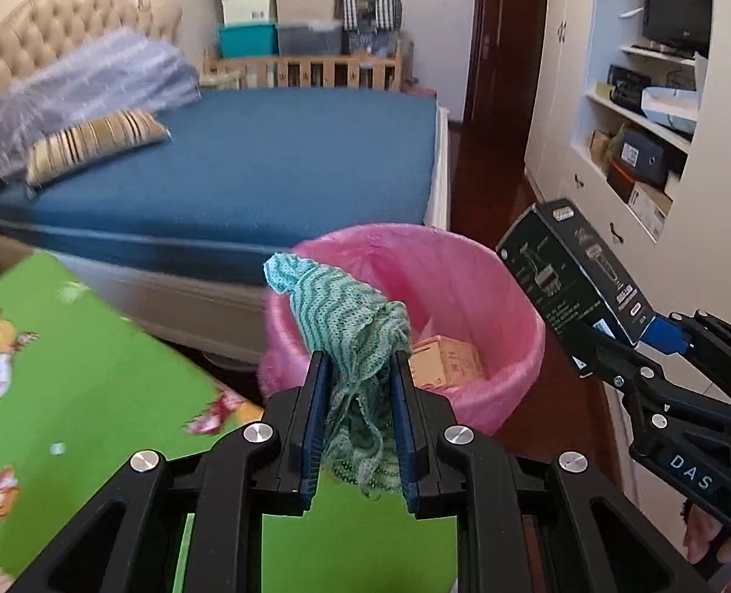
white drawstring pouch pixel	Not in frame
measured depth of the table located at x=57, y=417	0.20 m
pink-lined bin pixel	x=479, y=297
